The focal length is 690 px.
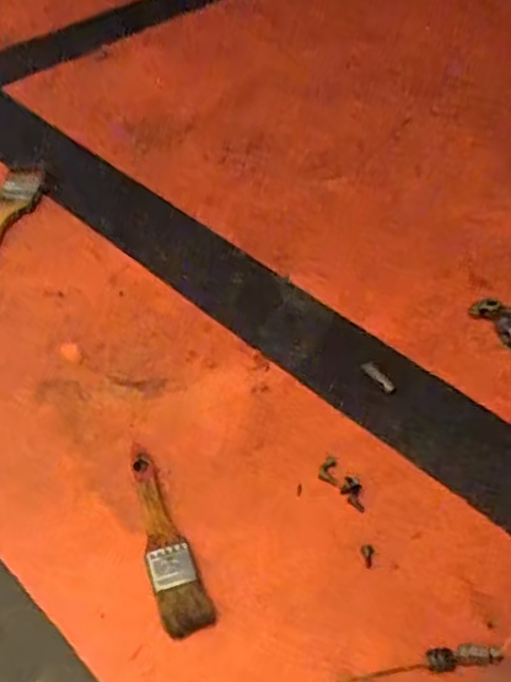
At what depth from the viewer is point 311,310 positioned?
0.727m

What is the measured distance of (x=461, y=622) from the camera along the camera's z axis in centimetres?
49.3

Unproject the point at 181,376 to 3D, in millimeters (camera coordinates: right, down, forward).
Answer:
(-73, 35, 669)

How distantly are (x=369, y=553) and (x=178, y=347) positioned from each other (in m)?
0.282

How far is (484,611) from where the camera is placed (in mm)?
499

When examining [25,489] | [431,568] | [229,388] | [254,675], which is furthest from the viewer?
[229,388]

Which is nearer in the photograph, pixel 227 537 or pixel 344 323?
pixel 227 537

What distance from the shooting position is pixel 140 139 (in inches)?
39.36

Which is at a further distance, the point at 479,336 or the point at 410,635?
the point at 479,336

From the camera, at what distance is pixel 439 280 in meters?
0.784

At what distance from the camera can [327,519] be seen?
0.556 m

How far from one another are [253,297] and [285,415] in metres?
0.160

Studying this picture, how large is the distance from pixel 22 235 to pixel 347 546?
21.18 inches

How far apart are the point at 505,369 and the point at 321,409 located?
0.188m

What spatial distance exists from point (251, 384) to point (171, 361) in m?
0.083

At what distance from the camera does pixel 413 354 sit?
0.696 meters

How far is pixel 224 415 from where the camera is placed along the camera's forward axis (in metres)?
0.643

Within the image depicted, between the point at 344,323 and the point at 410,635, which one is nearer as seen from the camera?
the point at 410,635

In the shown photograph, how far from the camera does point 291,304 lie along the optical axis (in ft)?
2.398

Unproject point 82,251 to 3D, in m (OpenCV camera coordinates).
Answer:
(-0.202, -0.104, 0.804)

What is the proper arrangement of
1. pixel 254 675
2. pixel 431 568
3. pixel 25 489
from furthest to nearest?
pixel 25 489 → pixel 431 568 → pixel 254 675

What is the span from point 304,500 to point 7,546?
0.801 feet

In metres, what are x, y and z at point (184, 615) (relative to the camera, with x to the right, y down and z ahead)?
(-0.052, 0.200, 0.490)
